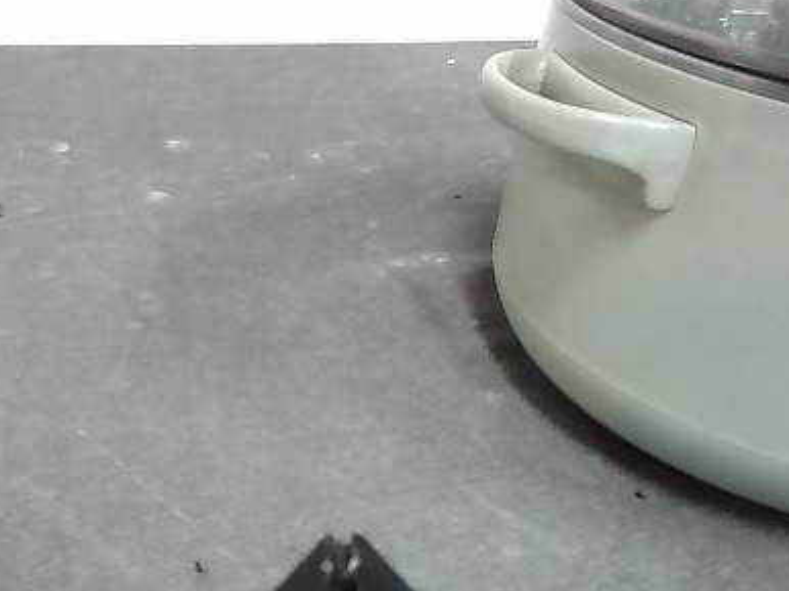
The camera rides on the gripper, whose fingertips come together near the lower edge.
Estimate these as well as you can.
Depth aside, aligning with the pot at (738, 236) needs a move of 10.5cm to the right and 2.1cm up.
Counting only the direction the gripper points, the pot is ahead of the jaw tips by 13.0cm.
